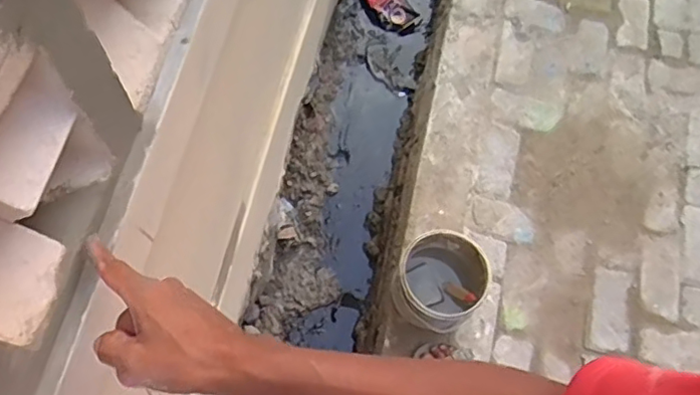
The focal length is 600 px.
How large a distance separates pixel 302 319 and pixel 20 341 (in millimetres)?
1212

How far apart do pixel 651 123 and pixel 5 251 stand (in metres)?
1.507

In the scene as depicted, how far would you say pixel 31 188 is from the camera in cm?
37.7

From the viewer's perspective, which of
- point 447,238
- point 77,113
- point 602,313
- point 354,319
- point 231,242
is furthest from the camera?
point 354,319

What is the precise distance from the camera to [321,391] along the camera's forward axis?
1.289 ft

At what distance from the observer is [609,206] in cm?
144.7

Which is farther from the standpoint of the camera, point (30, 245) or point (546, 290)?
point (546, 290)

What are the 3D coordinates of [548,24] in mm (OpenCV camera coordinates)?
(519, -452, 1593)

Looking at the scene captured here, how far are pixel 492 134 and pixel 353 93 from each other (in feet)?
1.695

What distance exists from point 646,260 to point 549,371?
0.343 m

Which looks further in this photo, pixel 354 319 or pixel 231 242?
pixel 354 319

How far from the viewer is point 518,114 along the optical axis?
1.504m

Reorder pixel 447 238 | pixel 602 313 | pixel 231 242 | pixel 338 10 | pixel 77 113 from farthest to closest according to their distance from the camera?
pixel 338 10 > pixel 602 313 > pixel 447 238 > pixel 231 242 > pixel 77 113

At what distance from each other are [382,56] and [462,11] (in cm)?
35.6

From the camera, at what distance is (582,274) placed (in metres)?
1.385

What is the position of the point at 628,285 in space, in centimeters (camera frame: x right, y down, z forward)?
(62.1, 19.8, 137.2)

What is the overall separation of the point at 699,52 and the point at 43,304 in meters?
1.674

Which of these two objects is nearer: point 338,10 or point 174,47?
point 174,47

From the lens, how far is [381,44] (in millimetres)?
1877

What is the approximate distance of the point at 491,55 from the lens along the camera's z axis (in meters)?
1.558

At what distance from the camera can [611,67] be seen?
1570mm

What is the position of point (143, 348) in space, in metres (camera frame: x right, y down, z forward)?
(-0.138, 0.100, 0.389)

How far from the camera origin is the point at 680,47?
62.79 inches
